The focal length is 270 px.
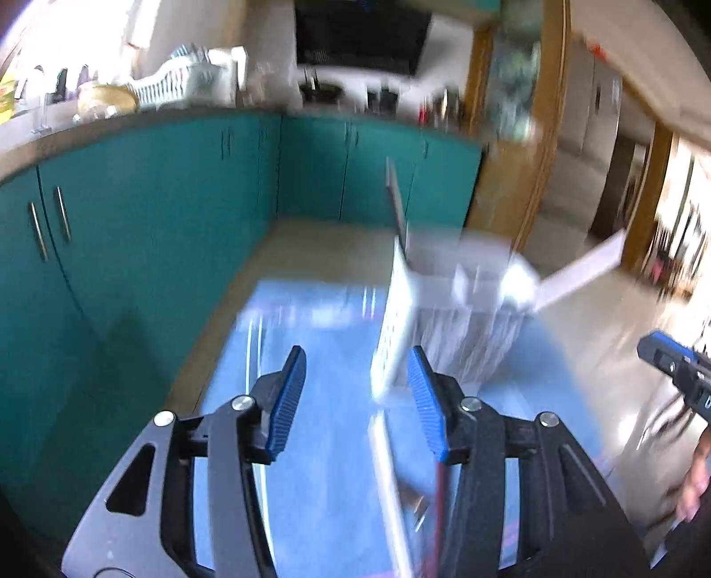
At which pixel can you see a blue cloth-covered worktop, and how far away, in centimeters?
[311,489], 19.5 centimeters

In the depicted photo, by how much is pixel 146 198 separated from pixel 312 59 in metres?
1.74

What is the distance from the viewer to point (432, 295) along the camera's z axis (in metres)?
0.21

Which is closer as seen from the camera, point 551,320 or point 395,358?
point 395,358

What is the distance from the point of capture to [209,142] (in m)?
0.71

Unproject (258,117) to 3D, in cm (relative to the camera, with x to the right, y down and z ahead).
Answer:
(-45.7, -77.6, 105.8)

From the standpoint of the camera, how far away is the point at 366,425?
0.26 m

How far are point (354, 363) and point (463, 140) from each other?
1.65m

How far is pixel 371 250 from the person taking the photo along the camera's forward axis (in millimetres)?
1662

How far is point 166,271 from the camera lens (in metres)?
0.63

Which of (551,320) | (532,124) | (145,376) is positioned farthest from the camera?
(551,320)

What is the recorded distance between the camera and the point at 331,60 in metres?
1.49

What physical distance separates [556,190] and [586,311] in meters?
0.92

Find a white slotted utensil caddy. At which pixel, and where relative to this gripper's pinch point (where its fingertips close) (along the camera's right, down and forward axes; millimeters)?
(449, 320), offset (81, -2, 93)

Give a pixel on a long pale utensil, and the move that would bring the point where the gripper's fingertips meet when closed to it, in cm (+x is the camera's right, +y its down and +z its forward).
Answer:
(391, 480), offset (3.5, 15.4, 7.9)

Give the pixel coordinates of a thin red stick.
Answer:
[438,511]

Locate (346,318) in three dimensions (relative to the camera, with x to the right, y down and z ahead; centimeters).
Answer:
(-1.3, 5.0, 39.0)

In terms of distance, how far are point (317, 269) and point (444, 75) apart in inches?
71.35

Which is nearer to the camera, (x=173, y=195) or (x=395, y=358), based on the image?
(x=395, y=358)

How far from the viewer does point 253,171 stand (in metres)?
1.17

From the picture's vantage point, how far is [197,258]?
801 mm

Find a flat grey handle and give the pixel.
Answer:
(397, 200)
